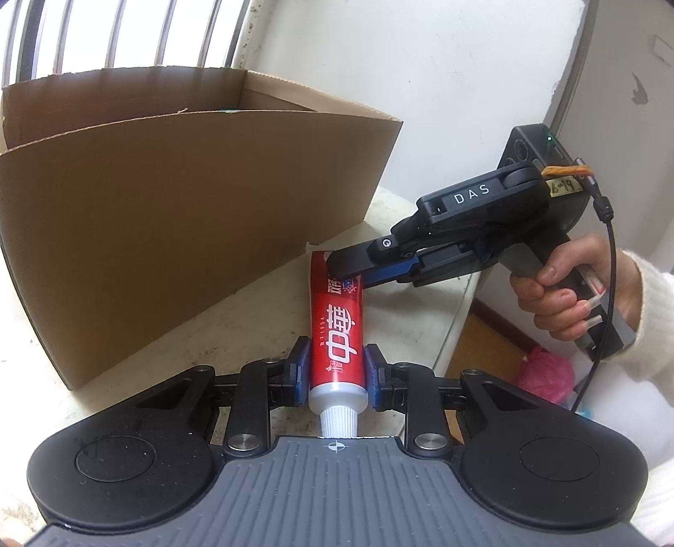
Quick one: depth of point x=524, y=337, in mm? ~1104 mm
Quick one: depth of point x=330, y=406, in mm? ~121 mm
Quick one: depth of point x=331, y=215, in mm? ~262 mm
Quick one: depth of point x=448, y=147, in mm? ~634 mm
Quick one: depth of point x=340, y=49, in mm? ~660 mm
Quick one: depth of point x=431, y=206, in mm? ~169 mm
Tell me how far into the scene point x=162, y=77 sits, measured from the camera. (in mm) ~241 mm
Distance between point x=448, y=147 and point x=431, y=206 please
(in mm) ~560 mm
